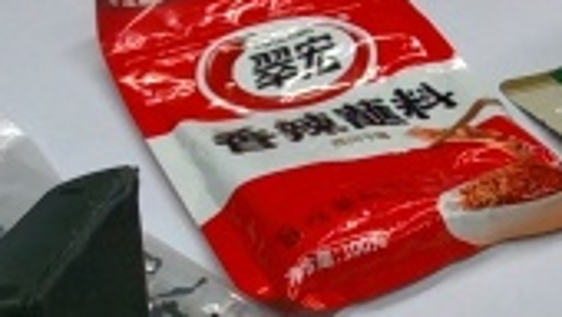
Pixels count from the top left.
Prompt: Need to know if the surface at <471, 259> is further from the camera than the surface at <41, 74>. Write 1 for yes and 0 for no.
Response: 0

Prompt: Need to know if the surface at <170, 104> is further from the camera than the surface at <163, 275>. Write 1 for yes and 0 for no.
Response: 1

Prompt: Need to know if the surface at <170, 143> is further from the camera than the surface at <477, 173>. Write 1 for yes and 0 for no.
Response: 1

Prompt: How far apart are the surface at <206, 156> and the surface at <41, 74> in real space, point to point? Round it. Tell me briefly.
Response: Estimated: 0.12 m.

Prompt: How far is the surface at <206, 156> from where the picture was taken? Round it. Tell me briefly.
Response: 0.29 m, roughly.

